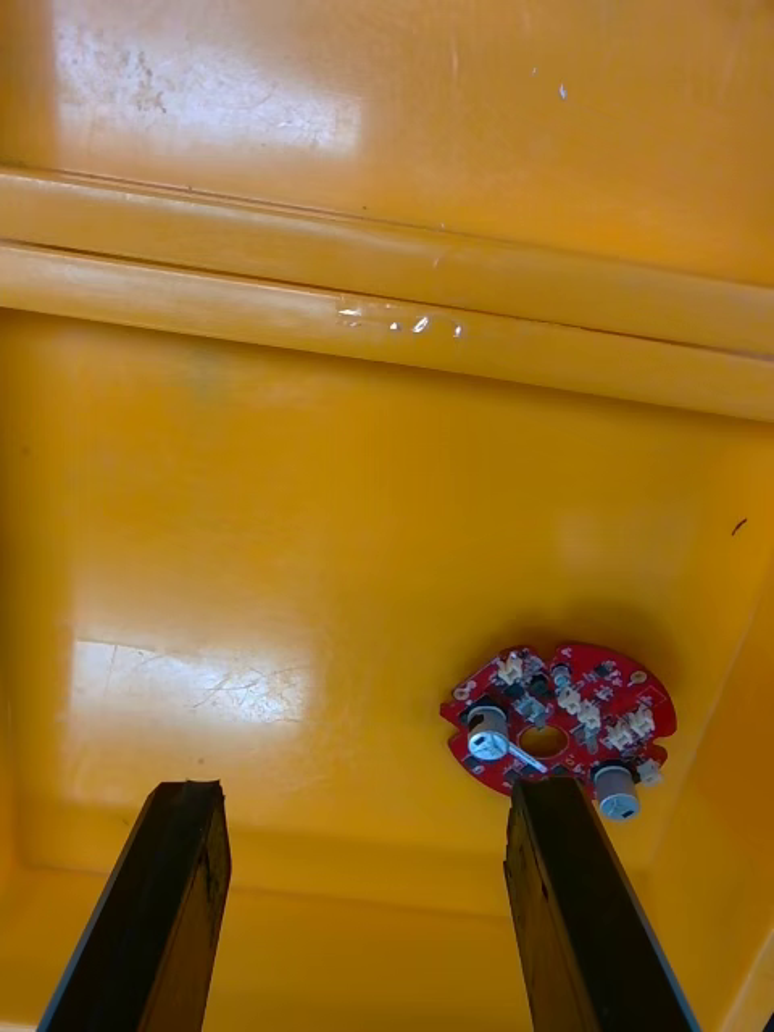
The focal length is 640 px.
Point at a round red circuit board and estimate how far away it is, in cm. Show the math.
Pixel: (557, 719)
Edges: (451, 698), (662, 747)
Span in the image = sqrt((662 - 451)^2 + (747 - 698)^2) = 217 px
Physical span ≈ 9.1 cm
Depth = focal length * physical span / span in the image = 640 * 9.1 / 217 = 26.8 cm
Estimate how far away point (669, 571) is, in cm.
24.5
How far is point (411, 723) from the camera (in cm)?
26.9
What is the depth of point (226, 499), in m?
0.236
